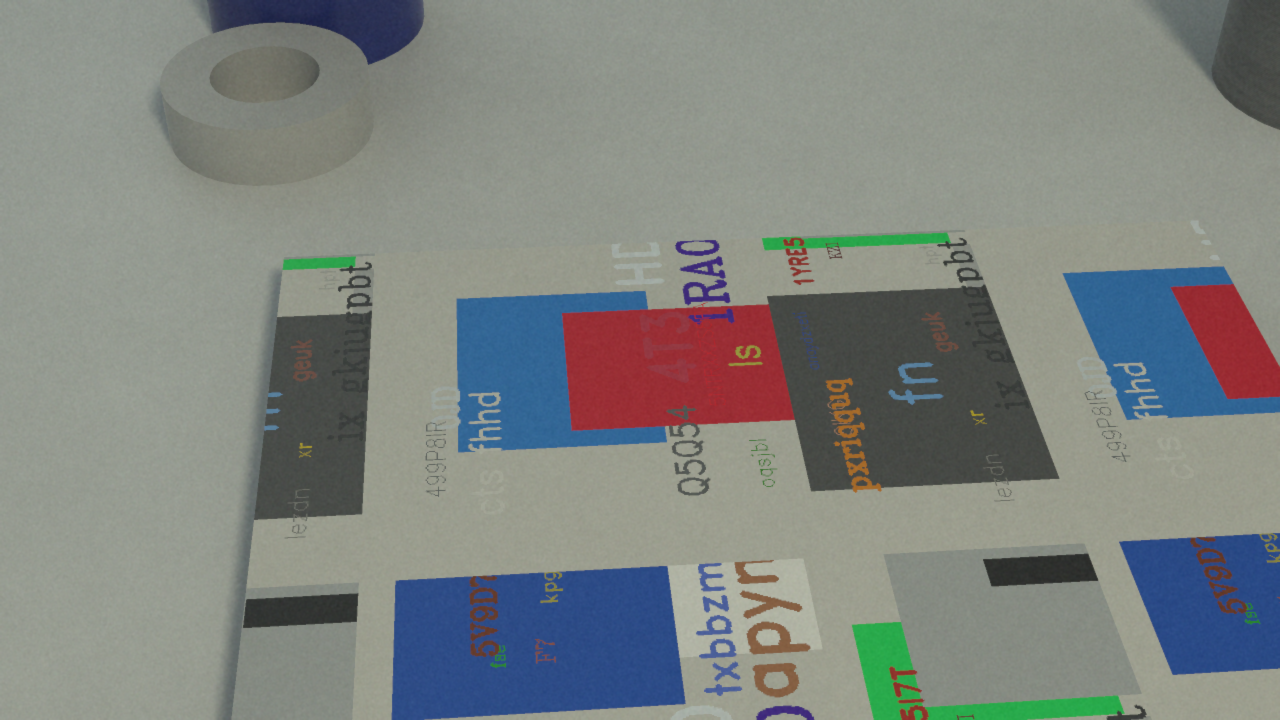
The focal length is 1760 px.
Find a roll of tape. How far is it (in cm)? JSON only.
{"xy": [267, 129], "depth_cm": 49.7}
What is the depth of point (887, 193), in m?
0.510
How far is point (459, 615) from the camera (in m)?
0.364
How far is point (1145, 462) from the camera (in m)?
0.402
